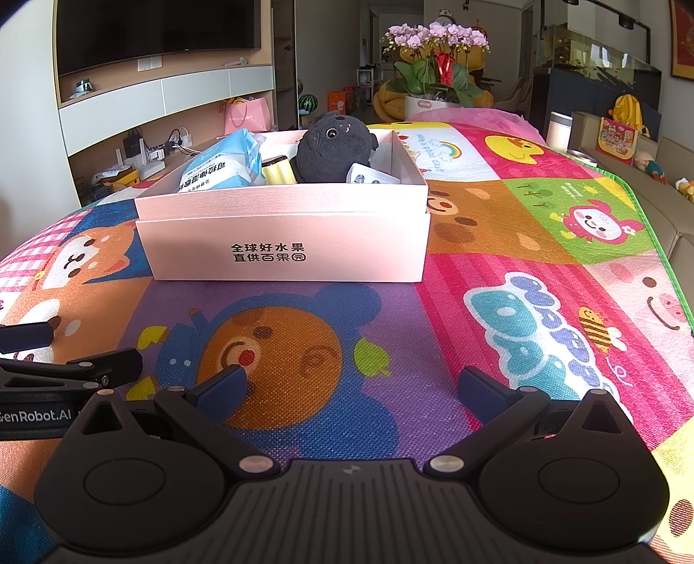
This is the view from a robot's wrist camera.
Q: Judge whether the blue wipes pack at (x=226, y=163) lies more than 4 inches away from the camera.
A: Yes
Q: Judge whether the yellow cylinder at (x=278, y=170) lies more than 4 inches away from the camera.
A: Yes
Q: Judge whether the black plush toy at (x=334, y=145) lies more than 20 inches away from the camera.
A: No
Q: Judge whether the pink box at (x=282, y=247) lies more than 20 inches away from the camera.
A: No
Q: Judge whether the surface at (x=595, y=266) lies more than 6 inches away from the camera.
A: Yes
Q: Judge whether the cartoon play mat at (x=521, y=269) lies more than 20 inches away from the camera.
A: No
